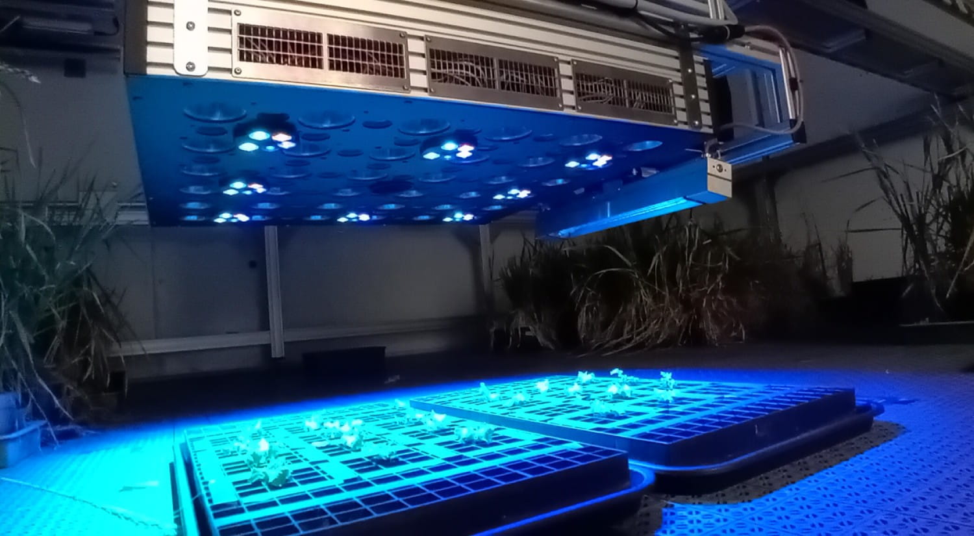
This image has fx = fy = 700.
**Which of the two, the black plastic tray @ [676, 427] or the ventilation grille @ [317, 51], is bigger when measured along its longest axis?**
black plastic tray

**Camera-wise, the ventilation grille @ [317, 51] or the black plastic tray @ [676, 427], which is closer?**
black plastic tray

